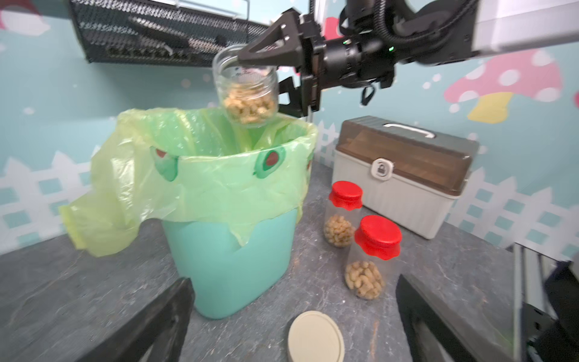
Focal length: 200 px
to line up with the gripper, the teal bin at <232, 272> should go in the frame to the right.
For the jar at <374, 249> to get to the teal bin at <232, 272>, it must be dragged across the image to the left.
